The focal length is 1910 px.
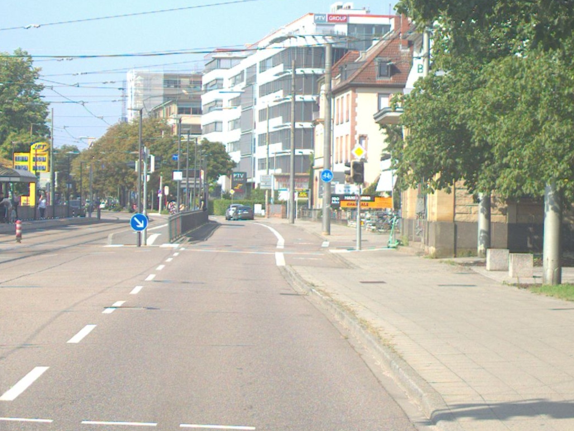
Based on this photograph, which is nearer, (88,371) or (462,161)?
(88,371)

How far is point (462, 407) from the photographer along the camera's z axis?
46.2ft

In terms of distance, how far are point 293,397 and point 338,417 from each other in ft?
4.10

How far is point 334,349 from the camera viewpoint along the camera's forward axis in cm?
2045

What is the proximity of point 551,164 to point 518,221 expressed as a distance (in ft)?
64.2

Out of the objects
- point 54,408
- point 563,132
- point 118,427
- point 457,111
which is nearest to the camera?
point 118,427

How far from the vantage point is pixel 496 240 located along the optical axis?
53999 mm

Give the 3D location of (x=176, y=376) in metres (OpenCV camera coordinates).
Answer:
(-0.96, 1.39, 16.66)

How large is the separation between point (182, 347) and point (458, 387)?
5.24m

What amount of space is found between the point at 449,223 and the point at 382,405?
42.0 meters

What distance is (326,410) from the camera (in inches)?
561

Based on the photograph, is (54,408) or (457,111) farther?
(457,111)

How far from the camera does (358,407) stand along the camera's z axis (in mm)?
14615

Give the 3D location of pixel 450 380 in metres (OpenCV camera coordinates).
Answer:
(1.32, 1.33, 15.58)

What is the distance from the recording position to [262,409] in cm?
1409

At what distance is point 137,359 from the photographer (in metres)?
18.2

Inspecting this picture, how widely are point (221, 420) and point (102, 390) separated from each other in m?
2.14

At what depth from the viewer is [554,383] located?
15.6 m

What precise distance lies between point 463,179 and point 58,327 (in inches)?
1102

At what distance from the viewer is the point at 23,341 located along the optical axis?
66.3ft

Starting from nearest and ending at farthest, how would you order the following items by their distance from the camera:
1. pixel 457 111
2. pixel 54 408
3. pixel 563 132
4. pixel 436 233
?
pixel 54 408
pixel 563 132
pixel 457 111
pixel 436 233

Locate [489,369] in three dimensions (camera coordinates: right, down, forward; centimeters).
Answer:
(177, 133, 1675)
